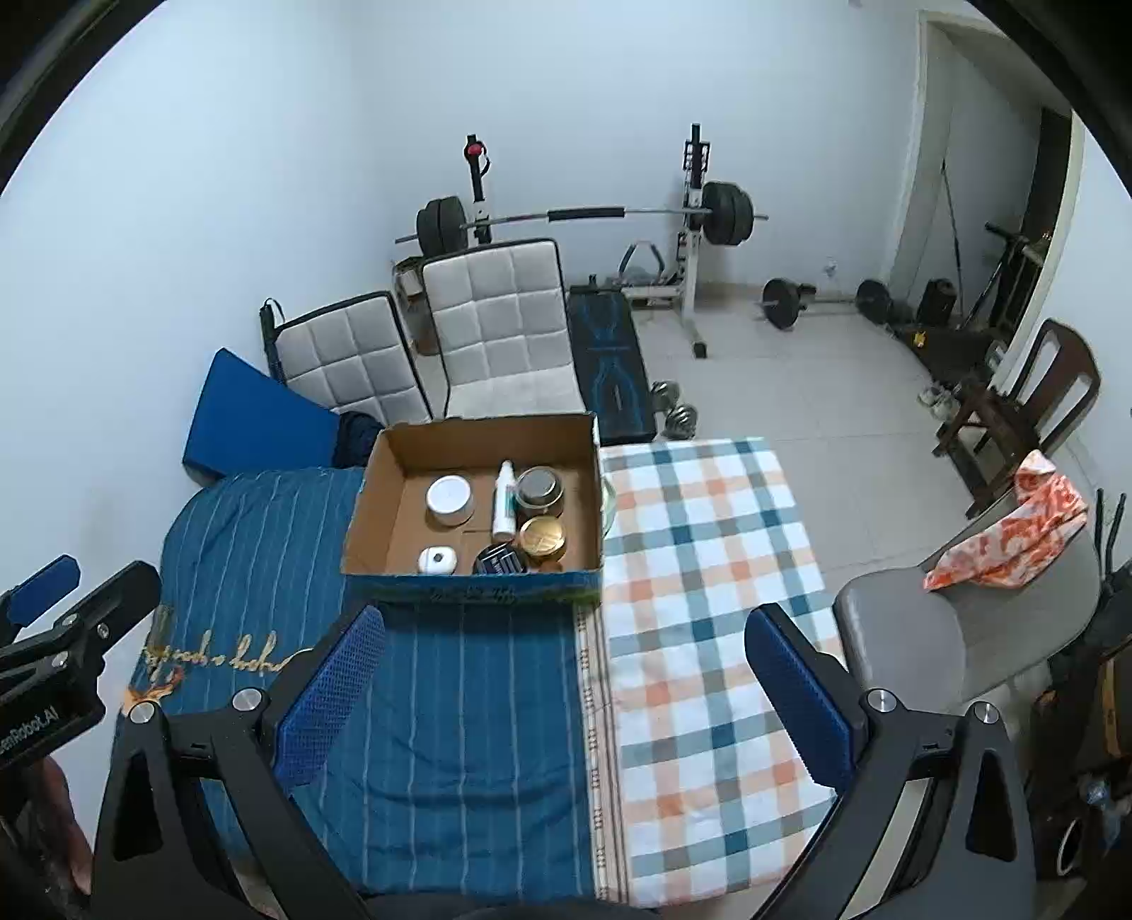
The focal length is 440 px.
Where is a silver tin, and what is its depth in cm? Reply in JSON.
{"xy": [539, 490], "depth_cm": 59.4}
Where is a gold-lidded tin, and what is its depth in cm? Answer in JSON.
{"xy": [542, 538], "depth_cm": 58.1}
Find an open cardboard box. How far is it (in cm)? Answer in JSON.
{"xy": [367, 495], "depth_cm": 57.6}
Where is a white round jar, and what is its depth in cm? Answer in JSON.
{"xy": [448, 497], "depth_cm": 62.2}
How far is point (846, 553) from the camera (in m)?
1.286
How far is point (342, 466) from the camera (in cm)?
105.3
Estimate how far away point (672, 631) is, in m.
0.518
